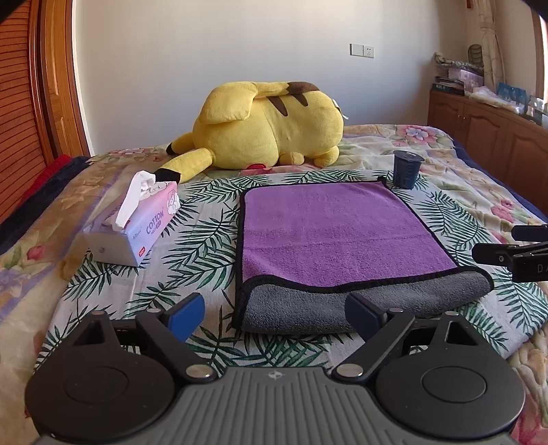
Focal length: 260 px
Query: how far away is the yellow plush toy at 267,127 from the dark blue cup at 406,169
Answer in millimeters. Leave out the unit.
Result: 315
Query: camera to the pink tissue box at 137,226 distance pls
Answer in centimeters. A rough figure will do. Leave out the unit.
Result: 28
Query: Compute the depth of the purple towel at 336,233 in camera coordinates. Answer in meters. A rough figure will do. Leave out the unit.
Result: 0.33
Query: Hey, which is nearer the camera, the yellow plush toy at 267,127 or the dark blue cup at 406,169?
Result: dark blue cup
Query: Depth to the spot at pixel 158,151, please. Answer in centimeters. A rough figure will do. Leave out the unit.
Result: 73
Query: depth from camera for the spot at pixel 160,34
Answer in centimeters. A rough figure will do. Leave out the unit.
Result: 102
